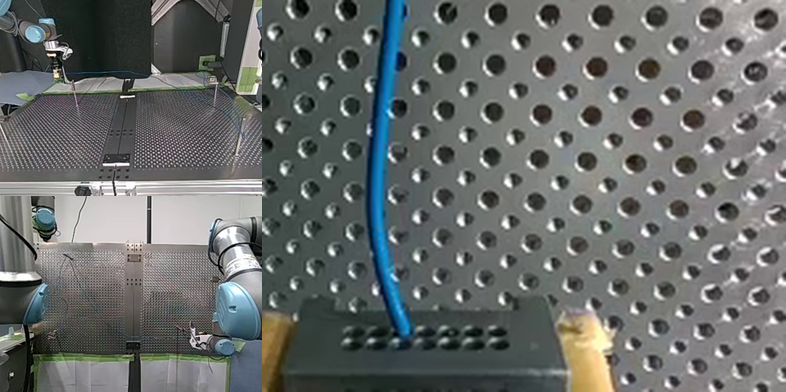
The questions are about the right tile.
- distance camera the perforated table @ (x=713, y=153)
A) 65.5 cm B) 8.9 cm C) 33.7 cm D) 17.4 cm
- C
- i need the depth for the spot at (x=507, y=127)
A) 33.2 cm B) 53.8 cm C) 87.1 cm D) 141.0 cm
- A
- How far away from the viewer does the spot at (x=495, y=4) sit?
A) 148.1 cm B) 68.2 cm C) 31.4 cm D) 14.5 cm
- C
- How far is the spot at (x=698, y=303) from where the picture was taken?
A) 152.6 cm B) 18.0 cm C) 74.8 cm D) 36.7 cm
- D
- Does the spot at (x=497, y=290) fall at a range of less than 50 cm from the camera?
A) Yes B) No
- A
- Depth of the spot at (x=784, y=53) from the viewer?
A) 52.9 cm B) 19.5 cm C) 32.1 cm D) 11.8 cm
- C
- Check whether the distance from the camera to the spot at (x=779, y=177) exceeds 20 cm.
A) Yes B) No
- A
